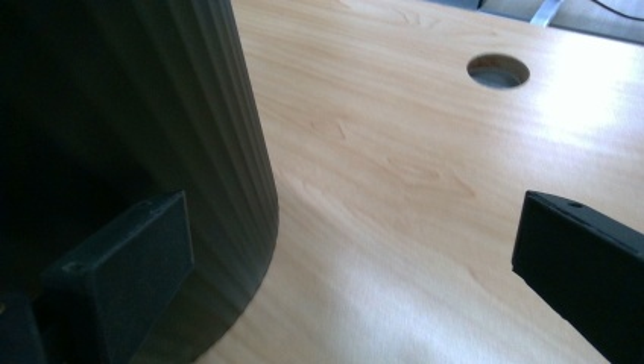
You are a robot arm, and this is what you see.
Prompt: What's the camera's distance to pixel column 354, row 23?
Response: The depth is 34.4 cm.

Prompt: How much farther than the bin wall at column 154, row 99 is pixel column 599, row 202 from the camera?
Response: by 12.0 cm

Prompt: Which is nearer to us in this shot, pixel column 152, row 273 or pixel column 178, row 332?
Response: Pixel column 152, row 273, by the look of it.

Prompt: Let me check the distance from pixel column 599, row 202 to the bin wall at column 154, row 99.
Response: About 24.4 cm apart.

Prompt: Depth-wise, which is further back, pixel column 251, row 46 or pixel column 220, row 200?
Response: Pixel column 251, row 46 is further away.

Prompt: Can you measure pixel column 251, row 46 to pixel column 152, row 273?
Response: Looks like 31.3 cm.

